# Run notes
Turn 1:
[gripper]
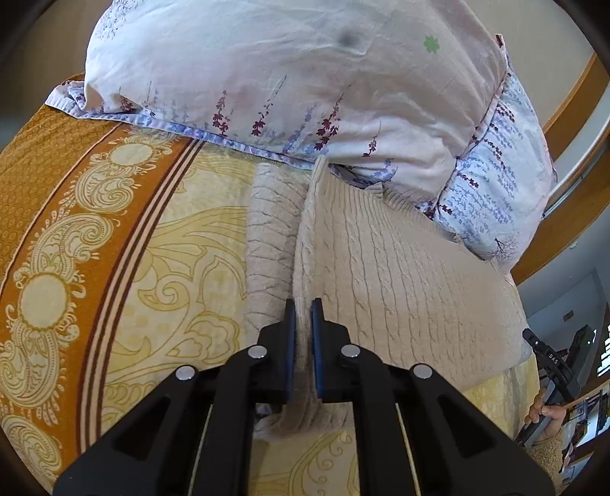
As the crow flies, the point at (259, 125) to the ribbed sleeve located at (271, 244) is 120 mm.
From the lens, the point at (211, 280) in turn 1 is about 138 mm away.
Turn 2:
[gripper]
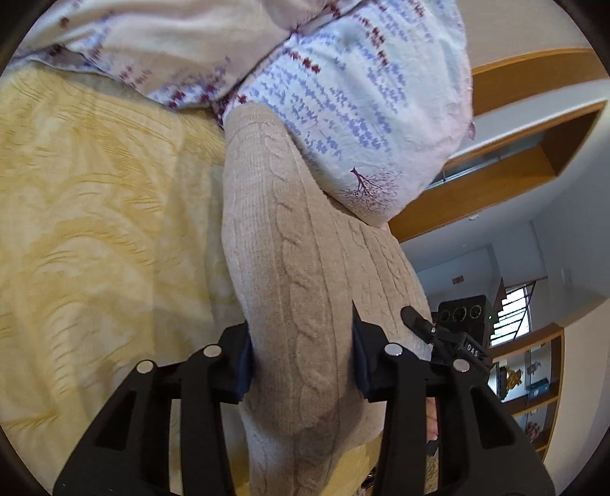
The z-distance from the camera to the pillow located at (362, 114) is 212 mm.
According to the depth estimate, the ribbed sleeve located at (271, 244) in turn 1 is 156 mm from the camera.
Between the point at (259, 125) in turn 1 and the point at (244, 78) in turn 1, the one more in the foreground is the point at (244, 78) in turn 1.
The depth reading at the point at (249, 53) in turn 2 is 143 mm.
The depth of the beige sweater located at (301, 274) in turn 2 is 92 mm.
